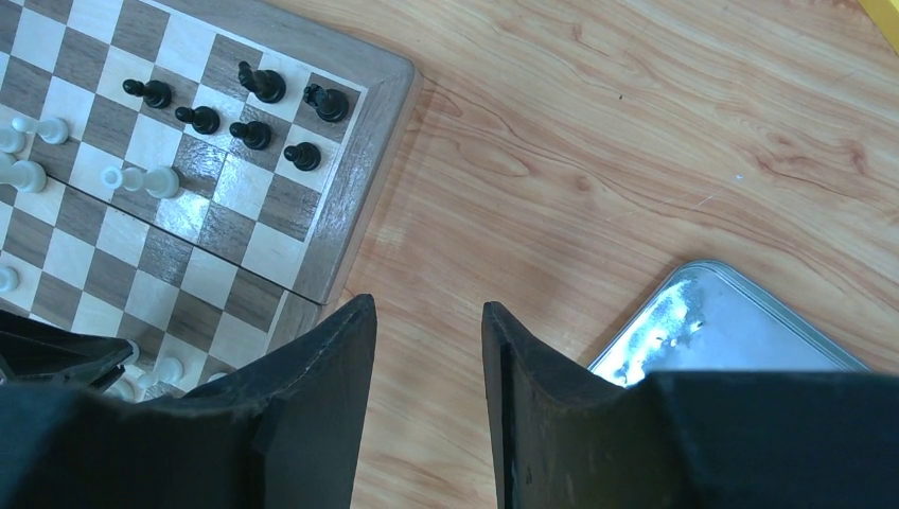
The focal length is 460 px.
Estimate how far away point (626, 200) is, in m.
0.256
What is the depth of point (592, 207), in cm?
25.9
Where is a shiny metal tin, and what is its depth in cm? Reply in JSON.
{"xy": [712, 323], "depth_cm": 25.2}
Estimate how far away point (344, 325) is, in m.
0.114
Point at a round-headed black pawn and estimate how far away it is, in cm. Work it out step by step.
Pixel: (200, 117)
Edges: (179, 120), (218, 120)
Size in pixels = 218 − 179 = 39 px
True size ≈ 2.0 cm
Depth = focal length × true size ÷ size in pixels = 460 × 2.0 ÷ 39 = 23.6 cm
